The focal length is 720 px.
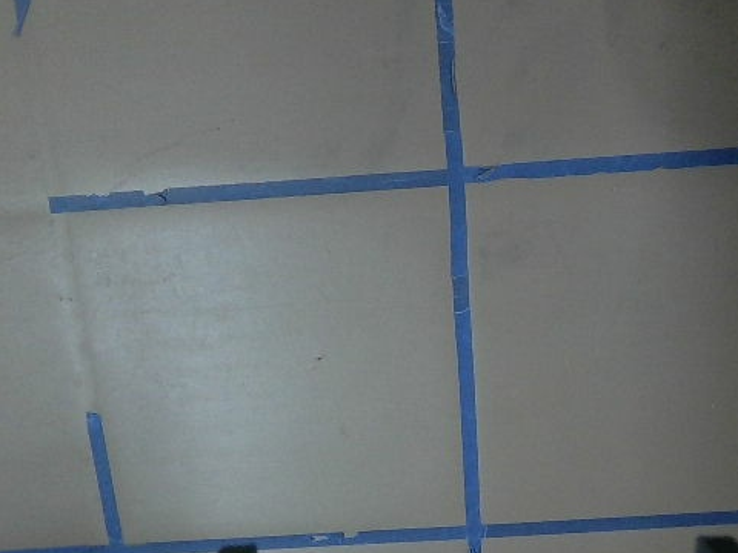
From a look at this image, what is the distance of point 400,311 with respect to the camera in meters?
0.448

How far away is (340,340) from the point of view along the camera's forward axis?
45.5 centimetres

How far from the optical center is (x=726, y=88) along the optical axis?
0.405m

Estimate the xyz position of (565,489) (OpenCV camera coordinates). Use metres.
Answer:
(0.130, 0.141, 0.463)

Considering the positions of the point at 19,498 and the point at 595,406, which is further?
the point at 19,498

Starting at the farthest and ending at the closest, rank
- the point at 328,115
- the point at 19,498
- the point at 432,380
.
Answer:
the point at 19,498, the point at 432,380, the point at 328,115

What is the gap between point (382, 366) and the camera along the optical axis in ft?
1.497

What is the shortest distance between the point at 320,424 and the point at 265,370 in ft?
0.166

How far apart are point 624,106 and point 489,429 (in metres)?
0.217

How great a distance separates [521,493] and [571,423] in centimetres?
5.9

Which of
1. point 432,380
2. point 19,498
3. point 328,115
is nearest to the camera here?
point 328,115

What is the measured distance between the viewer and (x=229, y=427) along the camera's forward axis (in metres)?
0.474

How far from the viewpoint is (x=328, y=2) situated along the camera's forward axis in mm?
415

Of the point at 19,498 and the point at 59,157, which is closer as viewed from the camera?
the point at 59,157

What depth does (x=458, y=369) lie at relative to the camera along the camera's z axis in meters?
0.452

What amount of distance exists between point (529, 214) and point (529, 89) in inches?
2.86

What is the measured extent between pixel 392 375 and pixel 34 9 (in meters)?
0.302

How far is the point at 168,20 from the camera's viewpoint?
1.396 feet

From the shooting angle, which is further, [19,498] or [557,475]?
[19,498]

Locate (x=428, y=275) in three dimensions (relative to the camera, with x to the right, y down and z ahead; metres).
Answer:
(0.037, 0.000, 0.442)

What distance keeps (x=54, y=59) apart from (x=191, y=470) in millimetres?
269

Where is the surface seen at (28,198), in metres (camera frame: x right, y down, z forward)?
(-0.208, -0.047, 0.455)

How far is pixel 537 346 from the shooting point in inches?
17.52
